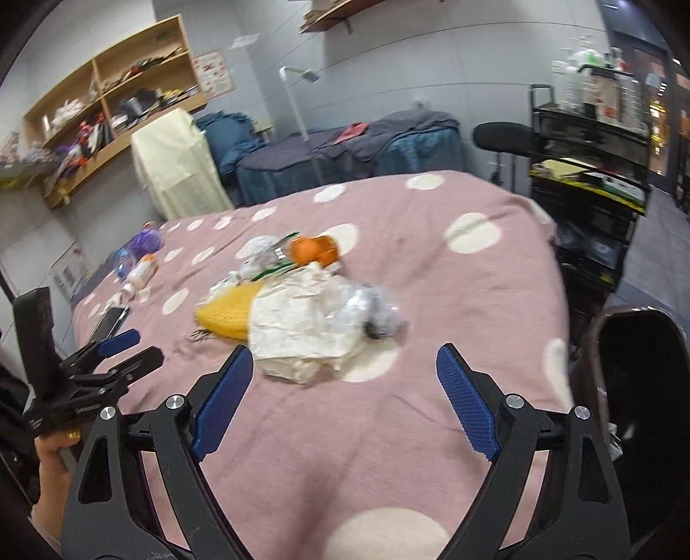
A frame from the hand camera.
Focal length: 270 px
Which one is farther, camera-wise: the point at (x=327, y=505) or the point at (x=495, y=303)?
point at (x=495, y=303)

Is the point at (x=324, y=333) nearer the camera than the point at (x=394, y=403), or is it the reverse?
point at (x=394, y=403)

Quick one: depth of the point at (x=296, y=477)? In cm, please. Roughly is fine.
13

How far back is the point at (x=410, y=75) relative to the point at (x=297, y=268), as seen by the camera? In cm, please. Roughly is fine.
78

Give the 3D distance separating the point at (x=495, y=303) and the point at (x=410, y=75). In cm, please. Roughly is fine.
143

From the point at (x=324, y=333), how far is the point at (x=394, y=403)? In cm, please. Roughly is fine.
9

